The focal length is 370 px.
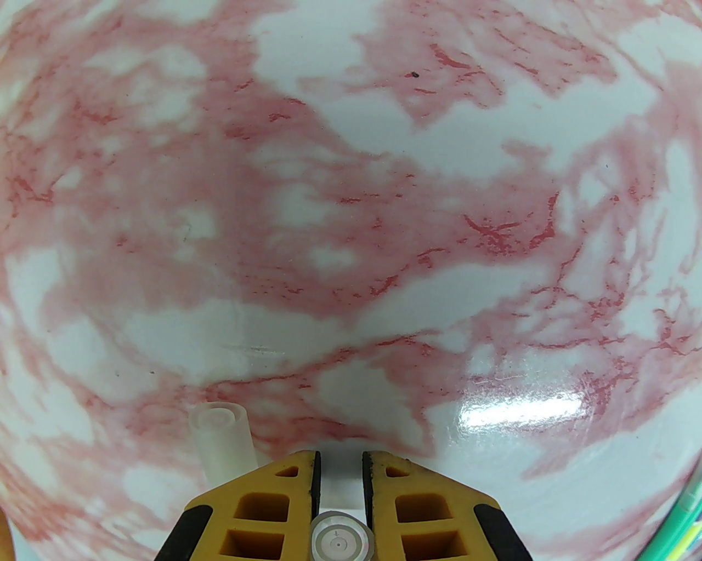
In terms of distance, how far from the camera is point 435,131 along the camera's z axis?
0.07m

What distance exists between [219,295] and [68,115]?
0.07 metres

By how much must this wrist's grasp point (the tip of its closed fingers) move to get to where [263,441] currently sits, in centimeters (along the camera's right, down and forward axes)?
(-1.6, -0.3, 0.1)

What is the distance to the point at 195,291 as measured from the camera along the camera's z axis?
0.08 meters

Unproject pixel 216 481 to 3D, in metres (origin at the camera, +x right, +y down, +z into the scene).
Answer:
(-0.035, 0.057, 0.090)

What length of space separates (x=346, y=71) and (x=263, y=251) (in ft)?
0.14

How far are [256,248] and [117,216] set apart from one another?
0.04 meters

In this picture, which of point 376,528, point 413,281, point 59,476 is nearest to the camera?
point 376,528

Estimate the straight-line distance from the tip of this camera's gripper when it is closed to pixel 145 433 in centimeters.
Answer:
5.6

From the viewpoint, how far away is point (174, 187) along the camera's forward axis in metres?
0.08

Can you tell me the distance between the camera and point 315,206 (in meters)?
0.08

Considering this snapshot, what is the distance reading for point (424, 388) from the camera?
0.09m

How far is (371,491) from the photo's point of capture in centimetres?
7.3

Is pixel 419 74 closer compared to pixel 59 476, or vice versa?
pixel 419 74

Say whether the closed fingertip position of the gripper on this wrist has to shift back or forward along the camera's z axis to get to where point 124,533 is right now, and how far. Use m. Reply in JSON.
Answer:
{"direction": "forward", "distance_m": 0.025}

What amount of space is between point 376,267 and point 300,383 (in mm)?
33

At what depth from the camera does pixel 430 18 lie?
6.4cm

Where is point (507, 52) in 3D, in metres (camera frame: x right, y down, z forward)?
(0.038, -0.052, 0.065)

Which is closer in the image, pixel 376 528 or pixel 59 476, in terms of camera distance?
pixel 376 528

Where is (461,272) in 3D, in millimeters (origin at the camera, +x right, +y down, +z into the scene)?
(26, -2, 78)

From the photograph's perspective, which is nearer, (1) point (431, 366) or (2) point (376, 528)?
(2) point (376, 528)

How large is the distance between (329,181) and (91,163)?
0.07 meters

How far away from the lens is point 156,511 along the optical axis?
0.11 meters

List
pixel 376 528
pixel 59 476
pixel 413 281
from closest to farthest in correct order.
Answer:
1. pixel 376 528
2. pixel 413 281
3. pixel 59 476

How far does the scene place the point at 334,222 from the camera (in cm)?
7.7

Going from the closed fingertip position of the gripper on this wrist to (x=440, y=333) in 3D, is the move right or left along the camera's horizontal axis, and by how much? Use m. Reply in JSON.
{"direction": "right", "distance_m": 0.028}

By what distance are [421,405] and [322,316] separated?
33mm
